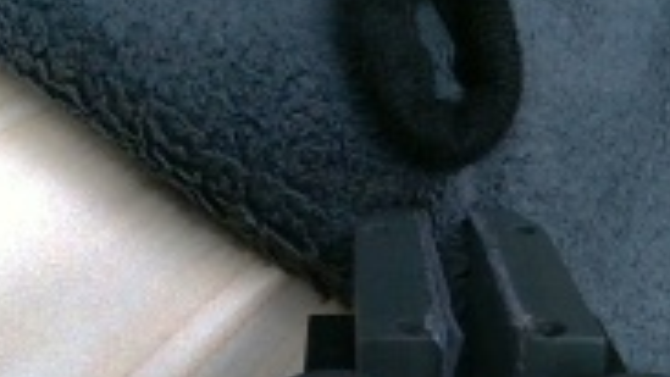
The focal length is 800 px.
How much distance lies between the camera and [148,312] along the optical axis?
4.24 inches

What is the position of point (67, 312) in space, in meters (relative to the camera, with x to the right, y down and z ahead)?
(-0.035, 0.017, 0.106)

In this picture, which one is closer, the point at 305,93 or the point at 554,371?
the point at 554,371

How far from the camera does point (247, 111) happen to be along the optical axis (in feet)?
0.328

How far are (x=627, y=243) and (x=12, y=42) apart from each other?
0.084m

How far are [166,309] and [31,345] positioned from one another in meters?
0.017

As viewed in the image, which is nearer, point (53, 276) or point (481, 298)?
point (481, 298)

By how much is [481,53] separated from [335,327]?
5.1 cm

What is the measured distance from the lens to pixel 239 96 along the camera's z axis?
10.1 cm

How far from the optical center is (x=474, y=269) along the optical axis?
9.3 cm

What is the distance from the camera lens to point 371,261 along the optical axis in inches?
3.42

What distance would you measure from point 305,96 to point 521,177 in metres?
0.033

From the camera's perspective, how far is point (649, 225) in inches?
4.40

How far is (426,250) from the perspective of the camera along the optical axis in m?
0.089

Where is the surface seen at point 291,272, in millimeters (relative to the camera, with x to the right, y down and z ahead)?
(-5, 10, 98)

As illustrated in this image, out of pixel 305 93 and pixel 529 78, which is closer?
pixel 305 93

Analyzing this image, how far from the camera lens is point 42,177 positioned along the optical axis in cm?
11.5

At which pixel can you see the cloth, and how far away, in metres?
(151, 20), 0.103 metres
